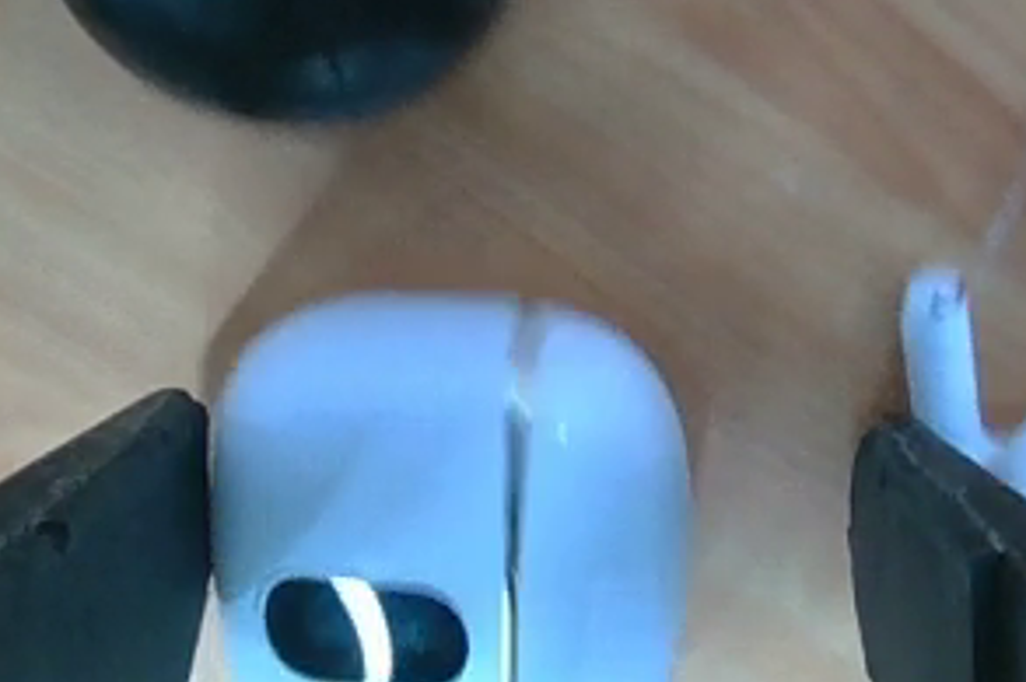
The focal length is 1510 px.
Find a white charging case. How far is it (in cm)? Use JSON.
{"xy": [453, 491], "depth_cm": 13.7}
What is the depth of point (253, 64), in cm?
11.3
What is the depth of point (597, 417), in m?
0.14
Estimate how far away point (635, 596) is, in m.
0.14
